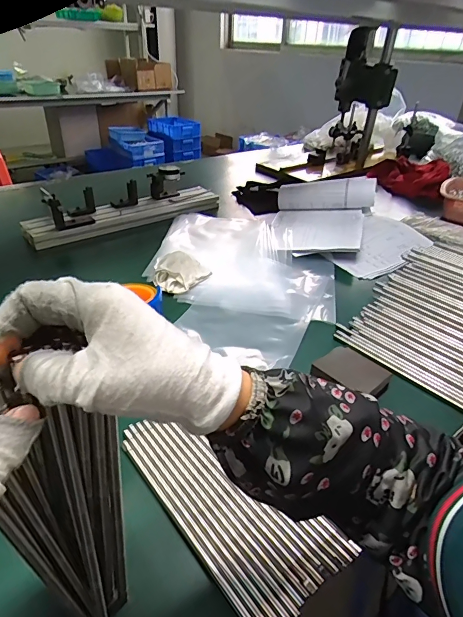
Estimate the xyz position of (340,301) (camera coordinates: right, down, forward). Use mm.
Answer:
(189, -12, 695)

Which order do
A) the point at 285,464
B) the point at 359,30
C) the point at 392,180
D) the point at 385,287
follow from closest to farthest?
the point at 285,464 → the point at 385,287 → the point at 359,30 → the point at 392,180

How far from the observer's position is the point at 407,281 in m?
0.67

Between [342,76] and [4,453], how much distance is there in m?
1.37

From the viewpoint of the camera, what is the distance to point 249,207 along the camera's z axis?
3.574 feet

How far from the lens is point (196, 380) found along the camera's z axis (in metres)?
0.20

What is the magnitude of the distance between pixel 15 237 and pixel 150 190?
1.084 ft

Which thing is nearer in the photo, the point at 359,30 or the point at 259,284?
the point at 259,284

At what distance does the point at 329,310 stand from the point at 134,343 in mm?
526

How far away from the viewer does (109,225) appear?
882 mm

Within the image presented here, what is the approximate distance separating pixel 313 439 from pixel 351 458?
0.03 metres

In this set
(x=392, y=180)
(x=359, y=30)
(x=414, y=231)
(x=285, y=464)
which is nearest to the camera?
(x=285, y=464)

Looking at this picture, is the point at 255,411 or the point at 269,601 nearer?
the point at 255,411

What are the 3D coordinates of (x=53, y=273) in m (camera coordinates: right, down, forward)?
(-0.385, -0.076, 0.862)

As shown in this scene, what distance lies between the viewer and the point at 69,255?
2.814 feet

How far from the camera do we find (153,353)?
0.650 feet

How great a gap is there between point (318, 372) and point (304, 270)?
0.31 metres

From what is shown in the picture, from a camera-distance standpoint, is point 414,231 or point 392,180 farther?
point 392,180

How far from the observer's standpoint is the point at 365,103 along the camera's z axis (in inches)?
49.21

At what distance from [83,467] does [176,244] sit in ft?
2.10

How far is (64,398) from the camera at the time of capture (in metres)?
0.18

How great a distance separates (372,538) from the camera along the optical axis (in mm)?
263

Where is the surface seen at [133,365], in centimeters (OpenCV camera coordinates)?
(-4.7, 2.8, 19.2)
